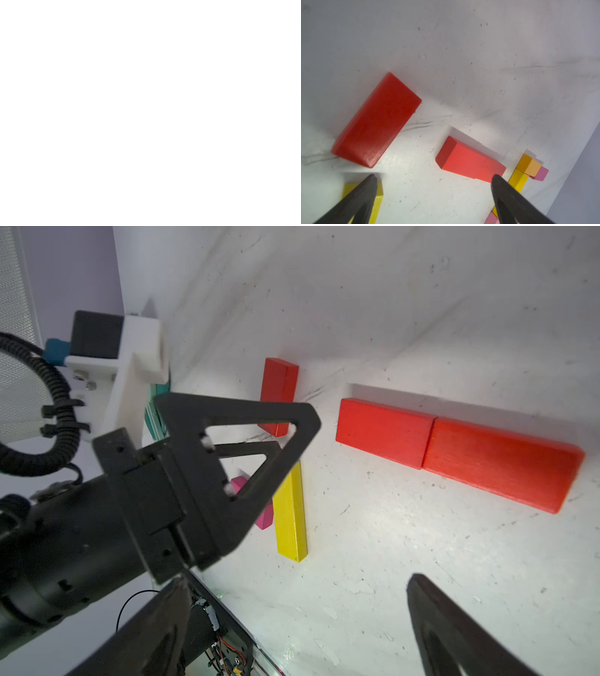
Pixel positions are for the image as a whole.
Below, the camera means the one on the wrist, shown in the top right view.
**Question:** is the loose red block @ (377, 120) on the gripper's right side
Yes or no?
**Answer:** No

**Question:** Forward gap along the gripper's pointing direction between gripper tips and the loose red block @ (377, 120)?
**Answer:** 1.1 cm

